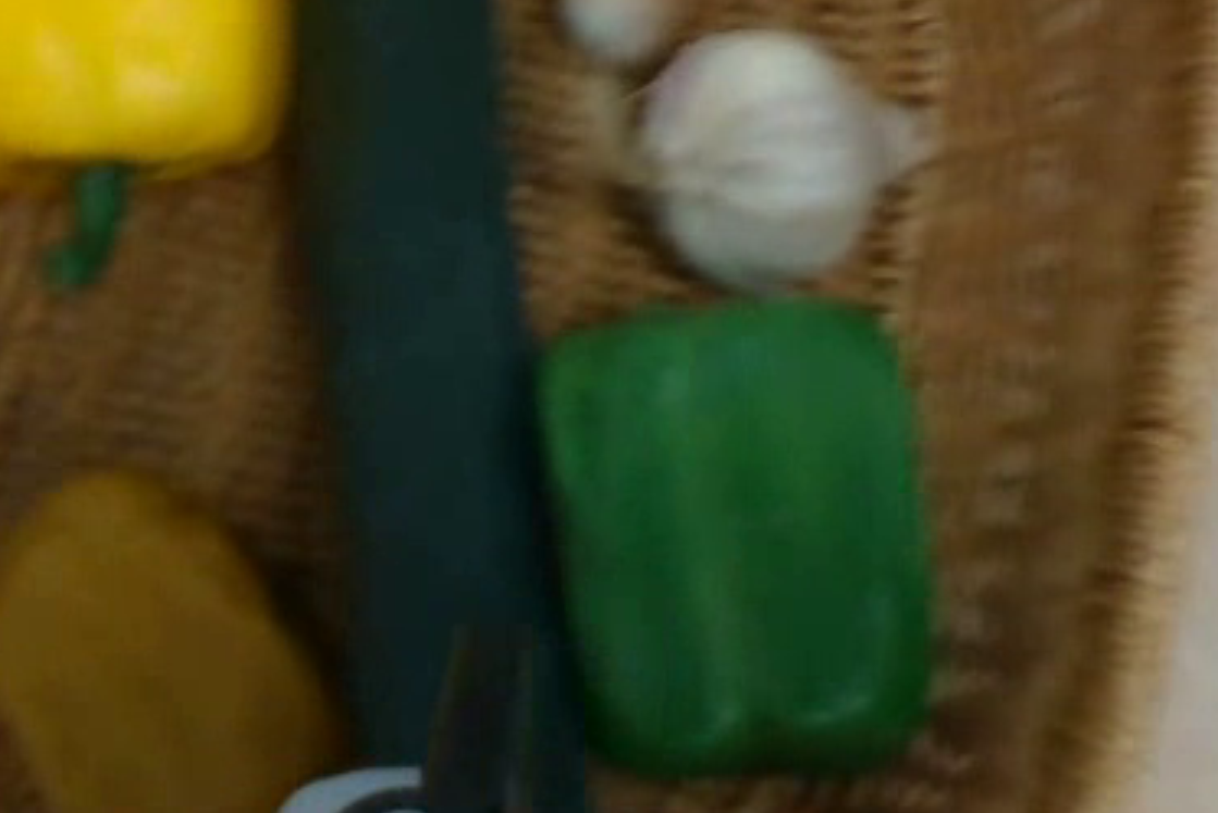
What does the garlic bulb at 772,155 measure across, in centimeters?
4.8

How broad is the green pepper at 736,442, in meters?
0.059

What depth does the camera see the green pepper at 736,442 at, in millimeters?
323

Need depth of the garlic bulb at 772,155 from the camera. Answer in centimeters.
35.9

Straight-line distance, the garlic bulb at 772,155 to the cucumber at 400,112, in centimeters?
6.8

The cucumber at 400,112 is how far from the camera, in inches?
13.8

